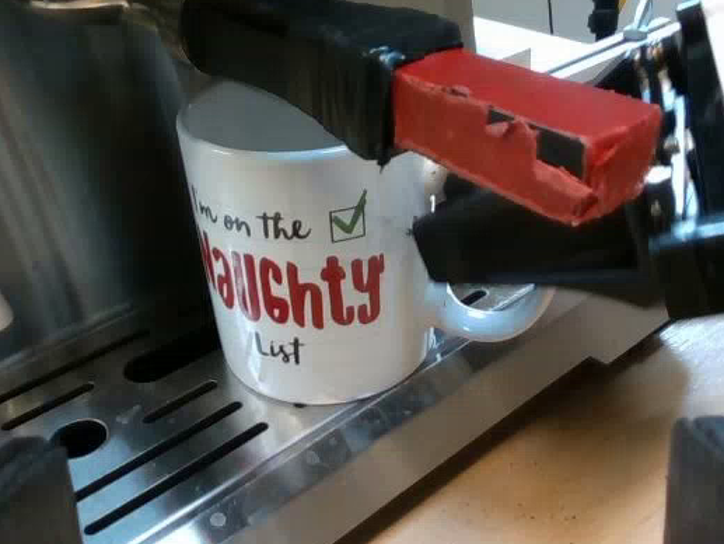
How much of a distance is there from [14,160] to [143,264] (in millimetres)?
69

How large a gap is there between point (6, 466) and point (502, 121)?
3.72 inches

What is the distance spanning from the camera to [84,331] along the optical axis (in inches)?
13.13

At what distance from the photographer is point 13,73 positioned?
28.6cm

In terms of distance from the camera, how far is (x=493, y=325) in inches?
11.42

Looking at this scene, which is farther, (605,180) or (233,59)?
(233,59)

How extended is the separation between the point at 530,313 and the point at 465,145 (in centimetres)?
14.3

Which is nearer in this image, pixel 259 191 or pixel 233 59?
pixel 233 59

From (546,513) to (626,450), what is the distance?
4.9cm

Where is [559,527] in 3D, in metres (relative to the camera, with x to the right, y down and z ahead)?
(0.073, 0.094, 0.312)

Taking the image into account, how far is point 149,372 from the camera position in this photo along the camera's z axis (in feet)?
1.050

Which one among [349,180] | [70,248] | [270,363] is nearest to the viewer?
[349,180]

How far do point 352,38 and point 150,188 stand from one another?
185mm

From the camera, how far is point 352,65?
0.553ft

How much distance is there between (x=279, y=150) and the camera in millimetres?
247

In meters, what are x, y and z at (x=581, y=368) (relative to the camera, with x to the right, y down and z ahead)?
(0.099, 0.043, 0.385)

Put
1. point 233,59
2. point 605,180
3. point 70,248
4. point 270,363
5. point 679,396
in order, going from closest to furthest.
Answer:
1. point 605,180
2. point 233,59
3. point 270,363
4. point 70,248
5. point 679,396

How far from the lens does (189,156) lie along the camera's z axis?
0.848ft

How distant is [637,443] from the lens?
0.346 metres

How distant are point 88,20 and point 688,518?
197mm

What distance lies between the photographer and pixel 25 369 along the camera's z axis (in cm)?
31.7

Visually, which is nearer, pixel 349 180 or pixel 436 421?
pixel 349 180

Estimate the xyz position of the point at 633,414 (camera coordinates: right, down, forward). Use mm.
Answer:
(115, 60, 361)
